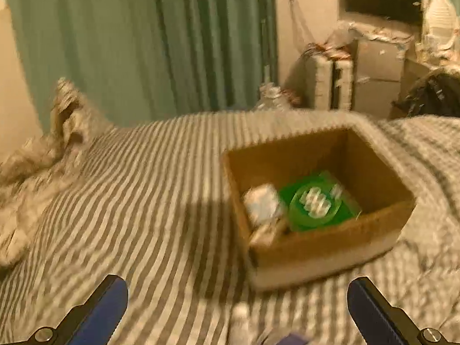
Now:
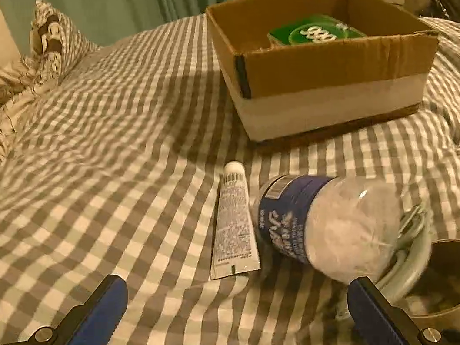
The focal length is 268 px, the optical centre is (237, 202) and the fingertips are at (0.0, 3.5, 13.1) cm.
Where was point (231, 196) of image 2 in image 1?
[238, 338]
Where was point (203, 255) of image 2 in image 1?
out of view
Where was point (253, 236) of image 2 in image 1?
out of view
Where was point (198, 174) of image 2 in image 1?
[215, 316]
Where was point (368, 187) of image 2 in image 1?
out of view
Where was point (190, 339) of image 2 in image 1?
out of view
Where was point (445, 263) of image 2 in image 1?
out of view
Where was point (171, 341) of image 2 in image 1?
out of view
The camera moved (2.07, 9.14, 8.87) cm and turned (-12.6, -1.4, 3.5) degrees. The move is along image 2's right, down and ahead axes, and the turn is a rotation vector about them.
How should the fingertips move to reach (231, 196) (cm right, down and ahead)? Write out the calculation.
Same point in image 1: (238, 338)
Lens distortion: too large to triangulate
Estimated depth: about 21.3 cm
Right of the camera = (x - centre x) * depth / focal length = (231 - 237) * 21.3 / 268 = -0.5 cm
Down from the camera = (y - centre y) * depth / focal length = (196 - 202) * 21.3 / 268 = -0.5 cm
From the fingertips = (right, down, depth) - fingertips = (-0.5, -0.5, 21.3) - (0.0, 3.5, 13.1) = (-0.5, -4.0, 8.2) cm
Between the fingers? no
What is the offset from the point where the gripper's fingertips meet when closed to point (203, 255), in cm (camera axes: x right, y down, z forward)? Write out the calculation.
Same point in image 1: out of view, so can't triangulate
Estimated depth: about 18.1 cm
Right of the camera = (x - centre x) * depth / focal length = (203 - 237) * 18.1 / 268 = -2.3 cm
Down from the camera = (y - centre y) * depth / focal length = (255 - 202) * 18.1 / 268 = 3.6 cm
From the fingertips = (right, down, depth) - fingertips = (-2.3, 3.6, 18.1) - (0.0, 3.5, 13.1) = (-2.3, 0.1, 5.0) cm
Between the fingers? no
